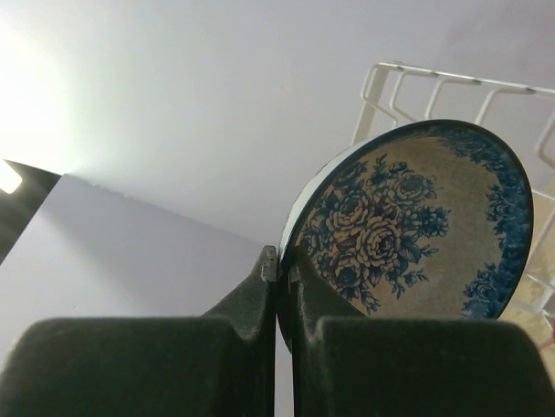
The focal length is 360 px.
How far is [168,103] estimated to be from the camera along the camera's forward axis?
51.4 cm

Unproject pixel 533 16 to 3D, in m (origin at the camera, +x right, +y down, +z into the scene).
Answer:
(0.191, -0.142, 0.262)

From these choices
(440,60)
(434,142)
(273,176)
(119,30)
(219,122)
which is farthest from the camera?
(273,176)

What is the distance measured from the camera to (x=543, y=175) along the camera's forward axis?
1.212 ft

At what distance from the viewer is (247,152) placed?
0.55m

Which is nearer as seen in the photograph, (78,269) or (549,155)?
(549,155)

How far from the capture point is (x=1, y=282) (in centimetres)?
82.7

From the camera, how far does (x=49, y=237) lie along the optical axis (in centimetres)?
86.5

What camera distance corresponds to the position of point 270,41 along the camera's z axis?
368 millimetres

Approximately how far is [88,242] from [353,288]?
844 mm

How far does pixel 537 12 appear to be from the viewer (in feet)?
0.85

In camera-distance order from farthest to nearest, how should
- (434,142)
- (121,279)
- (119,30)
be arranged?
(121,279) → (119,30) → (434,142)

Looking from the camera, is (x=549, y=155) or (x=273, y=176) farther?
(x=273, y=176)

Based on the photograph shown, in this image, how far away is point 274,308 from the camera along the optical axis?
0.275ft

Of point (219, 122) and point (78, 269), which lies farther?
point (78, 269)

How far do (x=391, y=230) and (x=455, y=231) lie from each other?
3.3 cm

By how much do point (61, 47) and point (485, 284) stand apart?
1.837ft

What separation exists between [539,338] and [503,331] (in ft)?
1.16

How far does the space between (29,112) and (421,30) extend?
0.70 meters

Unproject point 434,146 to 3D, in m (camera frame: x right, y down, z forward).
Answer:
(0.066, -0.026, 0.149)

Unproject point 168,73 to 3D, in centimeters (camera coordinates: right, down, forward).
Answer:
(-13.9, -17.2, 46.3)

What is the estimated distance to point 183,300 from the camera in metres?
0.80
